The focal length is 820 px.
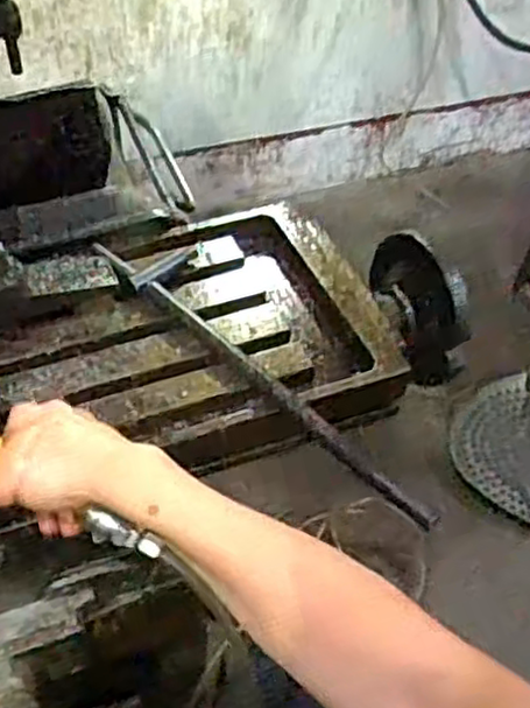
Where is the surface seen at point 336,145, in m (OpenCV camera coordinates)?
(0.182, -0.546, 2.240)

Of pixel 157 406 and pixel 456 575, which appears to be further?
pixel 456 575

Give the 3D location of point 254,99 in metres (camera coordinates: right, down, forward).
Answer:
(-0.031, -0.609, 2.039)

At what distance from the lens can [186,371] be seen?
2.197 feet

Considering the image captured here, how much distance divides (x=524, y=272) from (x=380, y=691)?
1889 millimetres

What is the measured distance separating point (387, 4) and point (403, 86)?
215 millimetres

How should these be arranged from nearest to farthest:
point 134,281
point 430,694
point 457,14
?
point 430,694, point 134,281, point 457,14

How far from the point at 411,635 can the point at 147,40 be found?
1666 mm

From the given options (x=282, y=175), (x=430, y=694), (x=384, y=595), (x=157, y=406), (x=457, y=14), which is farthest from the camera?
(x=282, y=175)

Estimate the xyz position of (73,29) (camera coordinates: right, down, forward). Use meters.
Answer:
(-0.402, -0.671, 1.733)

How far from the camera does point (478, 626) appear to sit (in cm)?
165.0

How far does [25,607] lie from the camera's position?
0.686 m

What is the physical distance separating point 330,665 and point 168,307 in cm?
37.2

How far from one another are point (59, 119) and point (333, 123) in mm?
1401

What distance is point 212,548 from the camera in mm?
444

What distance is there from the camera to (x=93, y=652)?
960mm

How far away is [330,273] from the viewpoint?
76.7cm

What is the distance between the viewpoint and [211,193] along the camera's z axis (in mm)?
2209

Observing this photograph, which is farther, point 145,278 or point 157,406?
point 145,278

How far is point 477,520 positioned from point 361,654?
4.385ft

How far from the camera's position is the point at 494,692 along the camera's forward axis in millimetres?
372

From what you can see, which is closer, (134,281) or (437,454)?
(134,281)

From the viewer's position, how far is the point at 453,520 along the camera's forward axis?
167.2 cm
